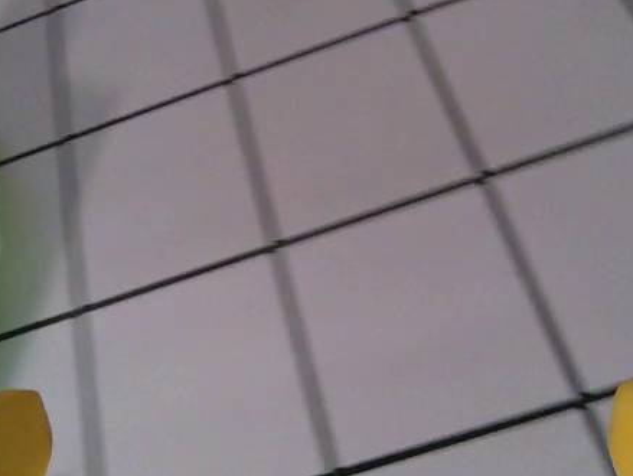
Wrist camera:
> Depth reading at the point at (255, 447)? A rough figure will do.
roughly 24 centimeters
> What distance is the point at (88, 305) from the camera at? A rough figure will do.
roughly 28 centimeters
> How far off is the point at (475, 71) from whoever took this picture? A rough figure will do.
roughly 28 centimeters
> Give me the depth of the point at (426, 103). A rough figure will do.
roughly 28 centimeters
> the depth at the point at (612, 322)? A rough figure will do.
roughly 23 centimeters
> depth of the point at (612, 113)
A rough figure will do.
roughly 26 centimeters
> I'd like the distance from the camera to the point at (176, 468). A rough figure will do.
roughly 24 centimeters
